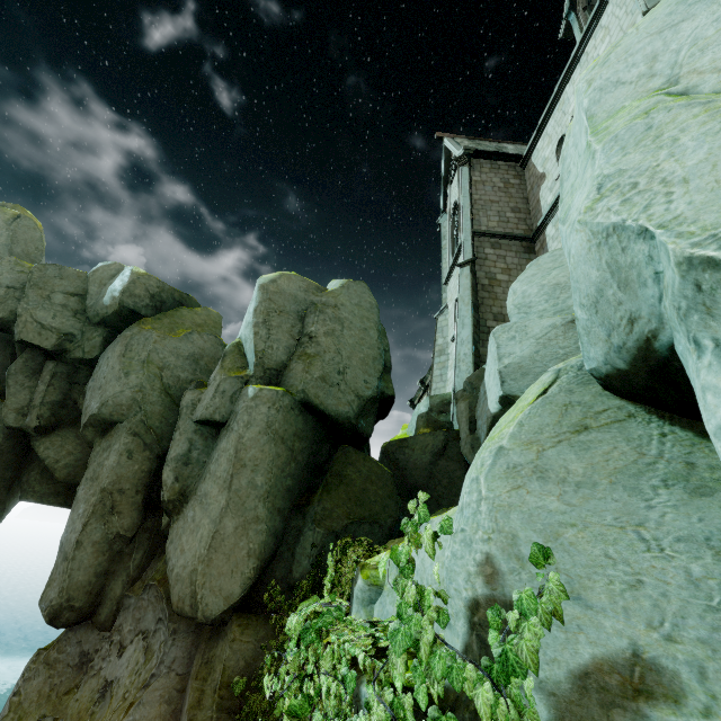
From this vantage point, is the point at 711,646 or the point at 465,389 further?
the point at 465,389

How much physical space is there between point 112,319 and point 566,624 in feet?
41.4

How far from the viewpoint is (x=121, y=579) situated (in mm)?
8617

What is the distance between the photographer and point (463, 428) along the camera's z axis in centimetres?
1055

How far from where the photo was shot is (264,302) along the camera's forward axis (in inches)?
395

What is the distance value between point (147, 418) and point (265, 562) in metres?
4.74

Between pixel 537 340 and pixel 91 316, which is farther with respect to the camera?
pixel 91 316

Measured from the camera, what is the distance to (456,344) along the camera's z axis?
556 inches

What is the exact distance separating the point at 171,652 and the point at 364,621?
615 centimetres

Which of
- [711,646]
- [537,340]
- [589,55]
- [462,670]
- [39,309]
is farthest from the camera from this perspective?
[589,55]

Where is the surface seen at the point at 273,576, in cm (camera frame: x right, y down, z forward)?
(-185, 458, 765)

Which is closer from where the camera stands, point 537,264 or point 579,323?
point 579,323

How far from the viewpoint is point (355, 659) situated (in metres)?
3.32

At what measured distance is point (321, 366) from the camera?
9.56m

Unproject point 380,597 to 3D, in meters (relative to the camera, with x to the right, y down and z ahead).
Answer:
(0.28, 3.35, 5.09)

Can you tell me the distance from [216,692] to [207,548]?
2.30 m

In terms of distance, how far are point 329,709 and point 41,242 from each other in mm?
18541

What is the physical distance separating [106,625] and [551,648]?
10.5 metres

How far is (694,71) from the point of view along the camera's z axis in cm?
211

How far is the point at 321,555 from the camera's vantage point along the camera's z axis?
7570mm

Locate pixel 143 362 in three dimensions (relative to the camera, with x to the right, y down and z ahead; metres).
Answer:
(-5.95, 0.05, 9.88)

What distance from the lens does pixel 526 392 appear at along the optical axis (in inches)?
130

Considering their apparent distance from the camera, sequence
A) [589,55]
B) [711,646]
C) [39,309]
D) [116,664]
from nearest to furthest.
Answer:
[711,646]
[116,664]
[39,309]
[589,55]
